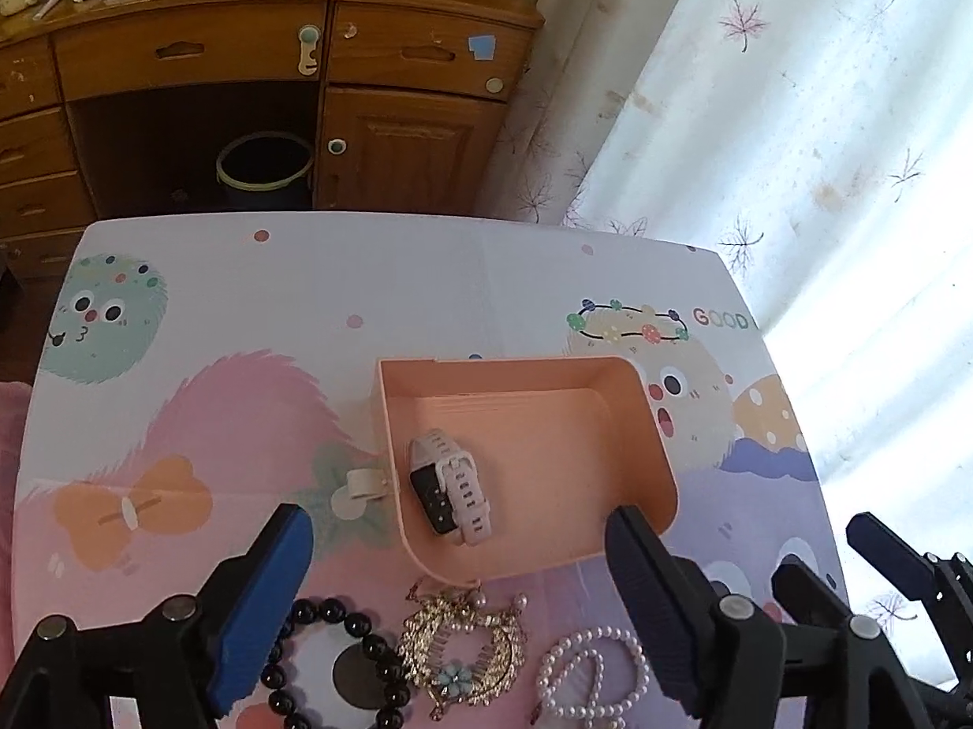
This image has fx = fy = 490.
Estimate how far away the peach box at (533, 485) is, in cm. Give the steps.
True size ≈ 13.4 cm
Edge pixels: (512, 359), (547, 568)
Size in the image = √((547 − 512)² + (568 − 359)²) = 212 px
Distance = focal length × true size ÷ size in the image = 490 × 13.4 ÷ 212 = 31.0 cm
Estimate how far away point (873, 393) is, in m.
0.313
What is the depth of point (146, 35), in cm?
50.3
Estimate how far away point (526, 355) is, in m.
0.361
